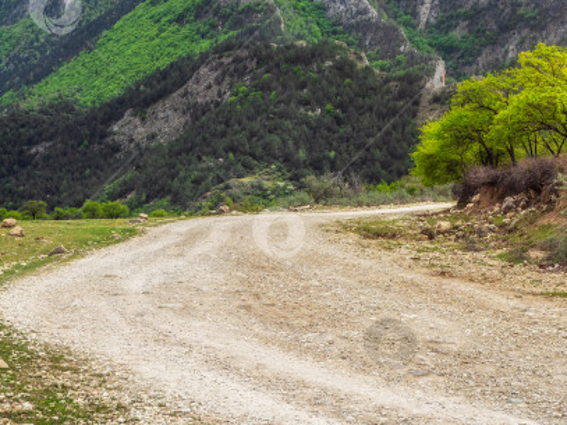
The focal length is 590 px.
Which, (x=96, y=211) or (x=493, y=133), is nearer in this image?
(x=493, y=133)

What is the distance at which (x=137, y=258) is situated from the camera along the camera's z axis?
20315 millimetres

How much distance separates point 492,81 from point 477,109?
2.39 m

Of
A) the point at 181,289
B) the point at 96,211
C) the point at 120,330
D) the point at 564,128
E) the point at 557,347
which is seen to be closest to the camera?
the point at 557,347

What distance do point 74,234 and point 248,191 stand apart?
1865 inches

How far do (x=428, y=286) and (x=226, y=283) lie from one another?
202 inches

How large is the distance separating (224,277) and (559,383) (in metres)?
10.6

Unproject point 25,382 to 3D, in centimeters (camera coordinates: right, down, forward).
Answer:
(-314, 206, 814)

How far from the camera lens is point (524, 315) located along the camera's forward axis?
10.7 meters

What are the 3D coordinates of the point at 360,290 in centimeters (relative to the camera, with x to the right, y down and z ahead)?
(183, 178, 1401)

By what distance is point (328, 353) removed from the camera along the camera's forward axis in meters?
9.27

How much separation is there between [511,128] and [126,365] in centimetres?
3271

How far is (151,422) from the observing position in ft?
21.9

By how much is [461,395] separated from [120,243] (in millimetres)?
19550

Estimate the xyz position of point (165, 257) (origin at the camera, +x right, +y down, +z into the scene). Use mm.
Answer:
(-3785, 1384, 20506)

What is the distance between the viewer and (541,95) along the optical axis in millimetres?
31798

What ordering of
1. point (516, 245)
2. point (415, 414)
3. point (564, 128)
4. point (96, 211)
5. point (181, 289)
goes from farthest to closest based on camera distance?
point (96, 211), point (564, 128), point (516, 245), point (181, 289), point (415, 414)

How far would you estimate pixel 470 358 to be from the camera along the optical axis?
8463 mm

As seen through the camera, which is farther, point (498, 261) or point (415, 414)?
point (498, 261)

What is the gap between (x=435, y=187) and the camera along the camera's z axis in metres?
62.2

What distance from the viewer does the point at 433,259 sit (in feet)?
59.7

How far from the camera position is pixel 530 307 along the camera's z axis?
1131cm

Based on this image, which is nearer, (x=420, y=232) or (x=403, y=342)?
(x=403, y=342)
